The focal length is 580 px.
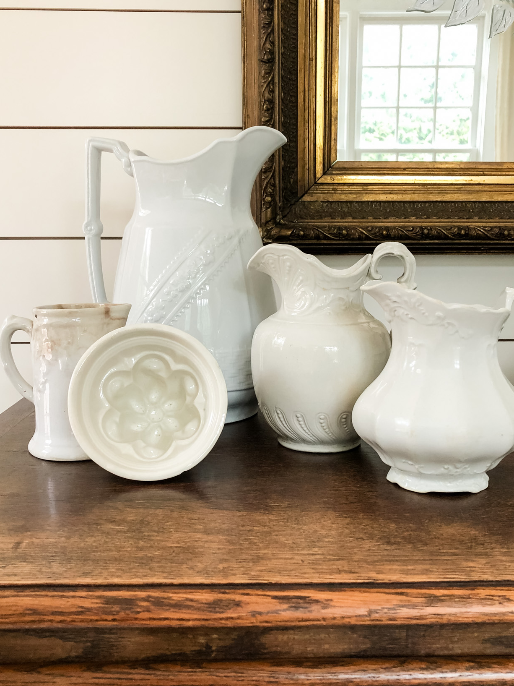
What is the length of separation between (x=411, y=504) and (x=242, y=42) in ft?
2.48

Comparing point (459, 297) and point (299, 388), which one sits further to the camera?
point (459, 297)

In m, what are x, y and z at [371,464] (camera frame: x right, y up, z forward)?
(0.12, -0.13, 0.62)

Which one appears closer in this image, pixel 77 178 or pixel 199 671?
pixel 199 671

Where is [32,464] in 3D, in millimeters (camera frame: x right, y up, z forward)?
(-241, -130, 621)

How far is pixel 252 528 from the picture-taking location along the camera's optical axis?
0.46m

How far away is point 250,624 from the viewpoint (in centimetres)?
37

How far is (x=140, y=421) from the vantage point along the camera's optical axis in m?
0.59

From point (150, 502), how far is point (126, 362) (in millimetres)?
145

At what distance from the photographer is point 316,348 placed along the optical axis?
61 centimetres

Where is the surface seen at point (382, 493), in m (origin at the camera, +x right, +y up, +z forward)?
(0.12, -0.14, 0.54)

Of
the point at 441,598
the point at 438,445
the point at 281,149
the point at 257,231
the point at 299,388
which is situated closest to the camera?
the point at 441,598

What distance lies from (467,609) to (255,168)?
0.57 m

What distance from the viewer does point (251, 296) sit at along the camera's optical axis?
2.46 feet

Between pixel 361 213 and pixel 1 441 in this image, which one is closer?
pixel 1 441

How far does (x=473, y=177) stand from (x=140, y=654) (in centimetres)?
83

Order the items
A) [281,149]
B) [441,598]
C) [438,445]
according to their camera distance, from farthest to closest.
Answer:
1. [281,149]
2. [438,445]
3. [441,598]

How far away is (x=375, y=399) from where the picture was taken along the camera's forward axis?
0.55m

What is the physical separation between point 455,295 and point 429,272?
0.06m

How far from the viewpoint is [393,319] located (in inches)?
21.8

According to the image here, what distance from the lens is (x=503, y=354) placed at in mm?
1002

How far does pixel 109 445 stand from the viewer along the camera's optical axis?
1.86ft

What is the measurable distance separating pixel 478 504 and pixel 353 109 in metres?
0.65
